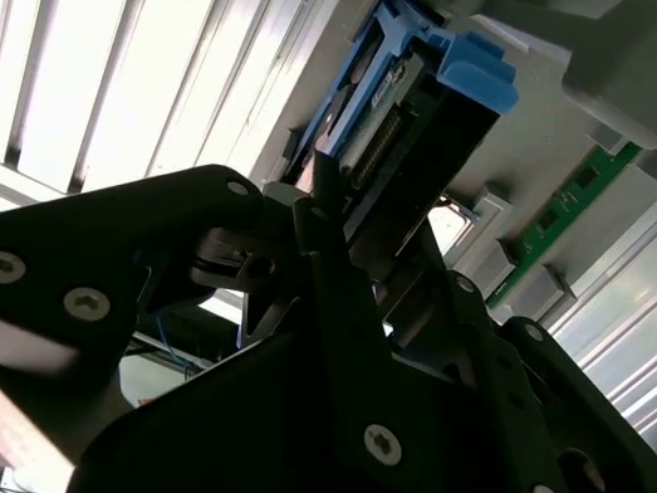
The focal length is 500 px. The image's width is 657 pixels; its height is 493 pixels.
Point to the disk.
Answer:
[421, 131]

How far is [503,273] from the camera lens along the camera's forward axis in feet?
0.93

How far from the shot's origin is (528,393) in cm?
8.9

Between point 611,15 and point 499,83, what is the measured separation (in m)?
0.04

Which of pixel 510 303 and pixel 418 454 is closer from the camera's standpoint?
pixel 418 454

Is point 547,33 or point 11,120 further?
point 11,120

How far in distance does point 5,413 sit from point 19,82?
269mm

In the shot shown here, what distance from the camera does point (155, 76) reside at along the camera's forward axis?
0.27 metres

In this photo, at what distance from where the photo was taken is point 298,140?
270mm

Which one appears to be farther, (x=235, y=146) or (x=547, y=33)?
(x=235, y=146)

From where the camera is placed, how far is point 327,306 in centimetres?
8.6

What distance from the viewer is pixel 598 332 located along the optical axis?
0.34 metres

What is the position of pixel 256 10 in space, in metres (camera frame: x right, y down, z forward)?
(-0.036, -0.118, 0.246)

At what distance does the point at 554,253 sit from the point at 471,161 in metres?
0.08

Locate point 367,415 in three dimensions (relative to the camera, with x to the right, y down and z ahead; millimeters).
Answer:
(5, 23, 69)

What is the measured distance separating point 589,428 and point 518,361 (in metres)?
0.02

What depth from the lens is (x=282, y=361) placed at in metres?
0.08

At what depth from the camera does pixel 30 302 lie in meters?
0.07
